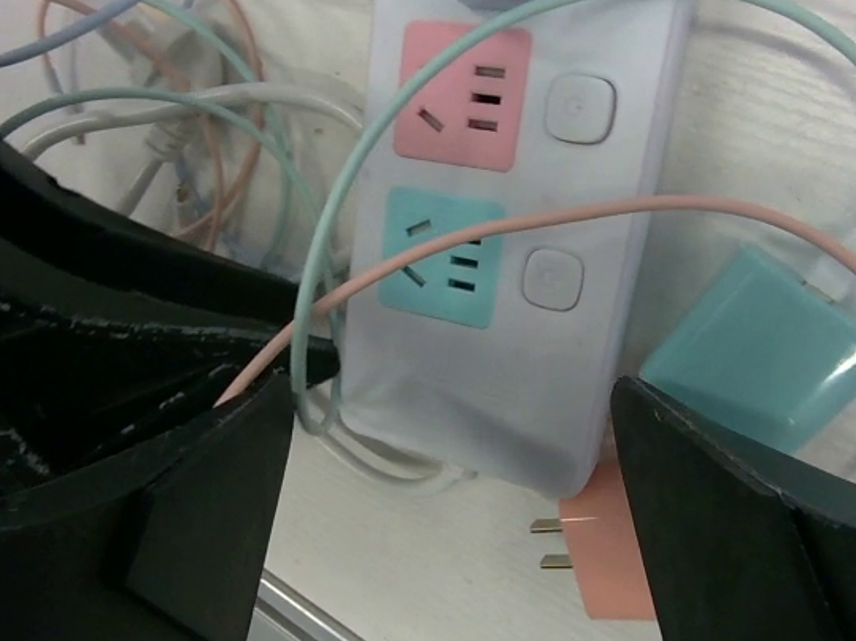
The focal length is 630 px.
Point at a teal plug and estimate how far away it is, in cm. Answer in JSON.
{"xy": [767, 359], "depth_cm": 14.8}
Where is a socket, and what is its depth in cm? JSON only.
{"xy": [464, 118], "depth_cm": 15.8}
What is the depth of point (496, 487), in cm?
21.5
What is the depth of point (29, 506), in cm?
7.4
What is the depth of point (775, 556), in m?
0.07
